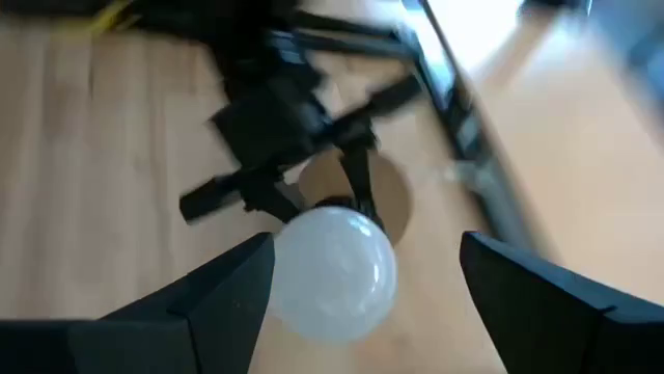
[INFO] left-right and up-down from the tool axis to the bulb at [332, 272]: left by 13 millimeters and down by 35 millimeters
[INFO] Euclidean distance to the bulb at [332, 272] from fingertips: 51 millimeters
